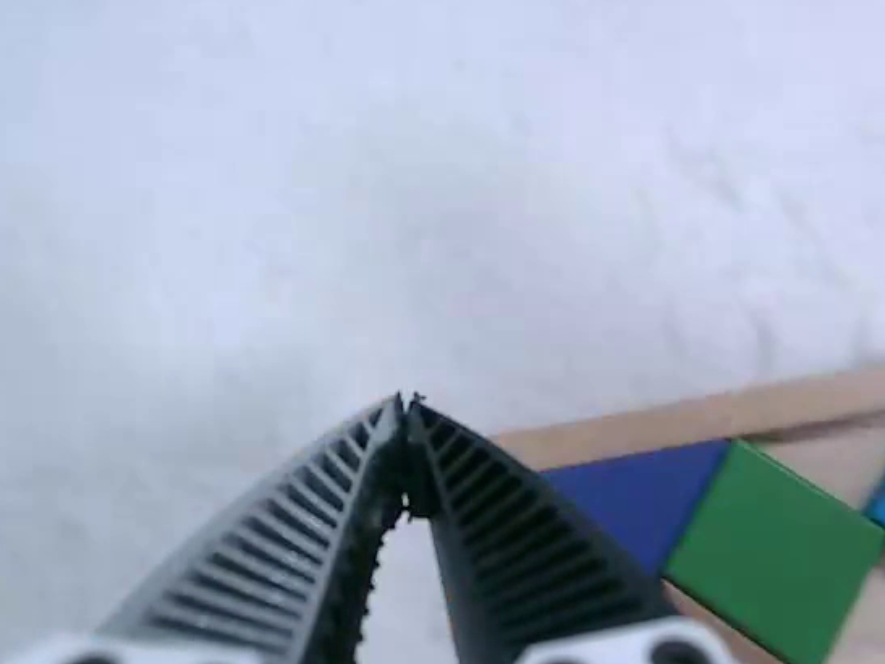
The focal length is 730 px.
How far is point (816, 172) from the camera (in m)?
0.191
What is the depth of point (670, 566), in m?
0.156
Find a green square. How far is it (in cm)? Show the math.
Position in the image: (772, 554)
Endpoints: (733, 623), (818, 489)
Span in pixels = sqrt((818 - 733)**2 + (623 - 489)**2) = 159 px
Actual span ~ 3.3 cm
Depth = focal length * actual span / span in pixels = 730 * 3.3 / 159 = 15.2 cm
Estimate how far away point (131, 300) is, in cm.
19.2
